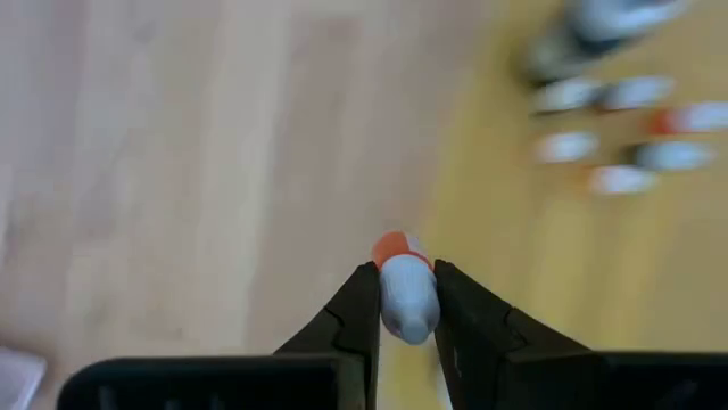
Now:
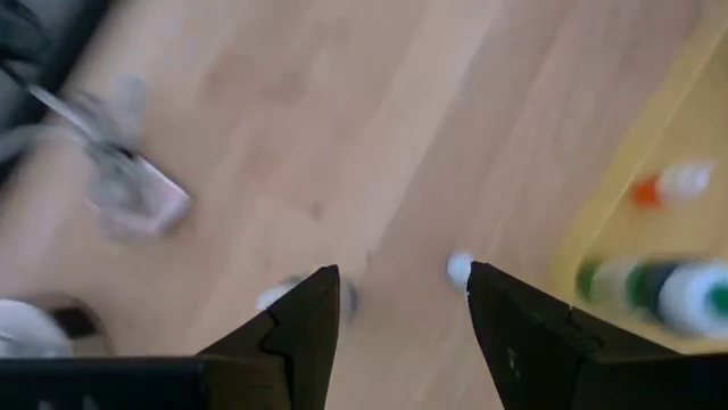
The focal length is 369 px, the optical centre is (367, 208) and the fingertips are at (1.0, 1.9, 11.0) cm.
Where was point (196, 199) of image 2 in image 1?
[54, 358]
